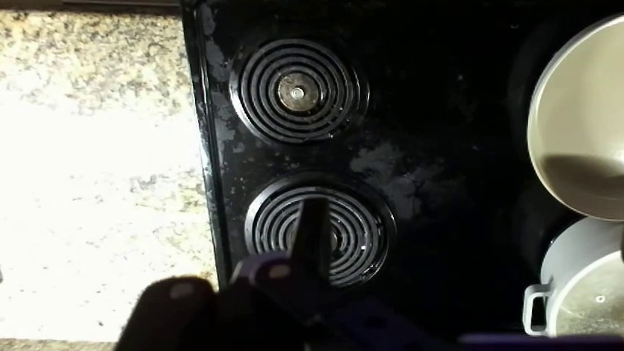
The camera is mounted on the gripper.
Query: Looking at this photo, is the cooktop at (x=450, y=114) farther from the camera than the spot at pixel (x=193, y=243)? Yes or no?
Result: No.
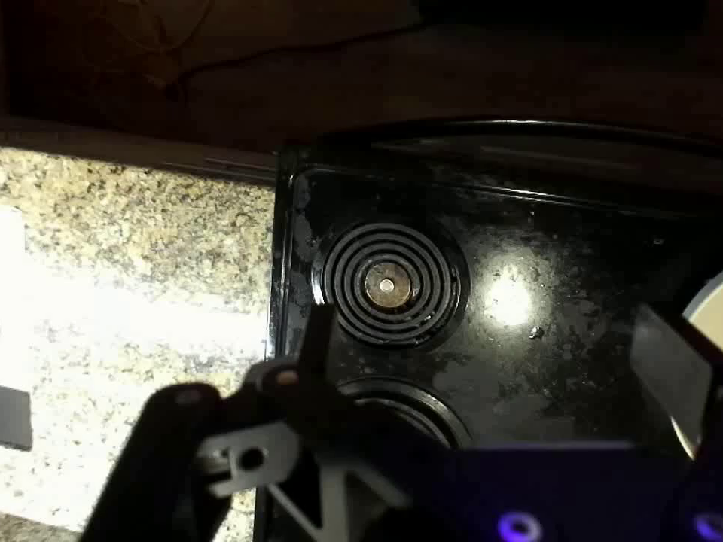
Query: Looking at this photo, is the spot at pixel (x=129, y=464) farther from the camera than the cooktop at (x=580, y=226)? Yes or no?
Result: No.
